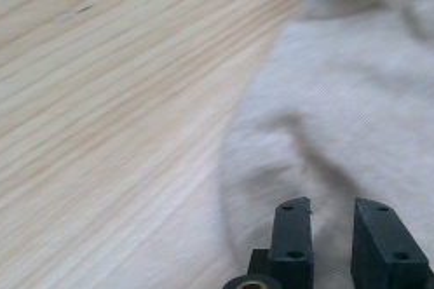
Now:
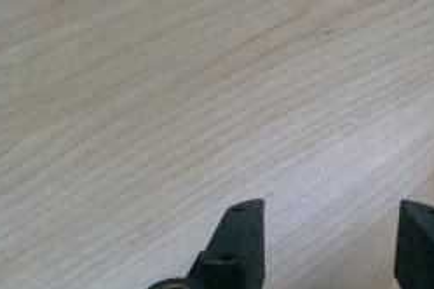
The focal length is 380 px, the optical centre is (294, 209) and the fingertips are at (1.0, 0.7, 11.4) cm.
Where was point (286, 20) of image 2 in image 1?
[27, 0]
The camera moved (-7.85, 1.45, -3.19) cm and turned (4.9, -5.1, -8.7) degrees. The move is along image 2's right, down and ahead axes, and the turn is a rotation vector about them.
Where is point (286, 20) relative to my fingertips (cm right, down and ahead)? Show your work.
Same point in image 1: (27, 0)
Lens distortion: small
Corrected for the turn = (27, 0) rotated by (-4.9, 5.1, 8.7) degrees = (113, 18)
Parallax in x = 113 − 286 = -173 px
Pixels from centre = 113 − 294 = -181 px
Depth = (focal length × move right − pixels from centre × move ahead) ÷ parallax = (380 × (-7.85) − (-181) × (-3.19)) ÷ (-173) = (-2983 − 577.39) ÷ (-173) = -3560.39 ÷ (-173) = 20.6 cm
Right of the camera = (x − centre x) × depth ÷ focal length = (286 − 294) × 20.6 ÷ 380 = -0.4 cm
Down from the camera = (y − centre y) × depth ÷ focal length = (20 − 209) × 20.6 ÷ 380 = -10.2 cm
Offset = (right, down, depth) − fingertips = (-0.4, -10.2, 20.6) − (1.0, 0.7, 11.4) = (-1.4, -10.9, 9.2) cm
Between the fingers? no
